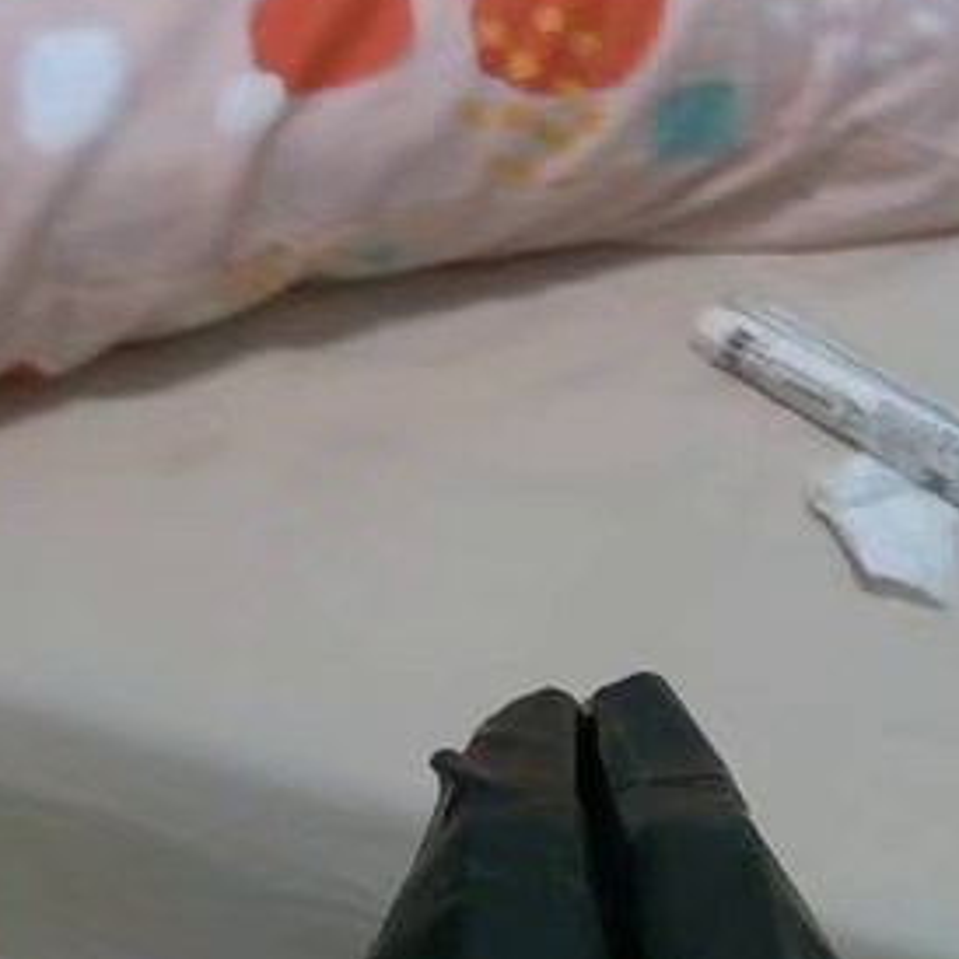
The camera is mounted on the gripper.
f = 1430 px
The physical width of the white tissue at (897,530) comes out to 5 centimetres.
Looking through the camera, the white tissue at (897,530) is about 48 centimetres away.
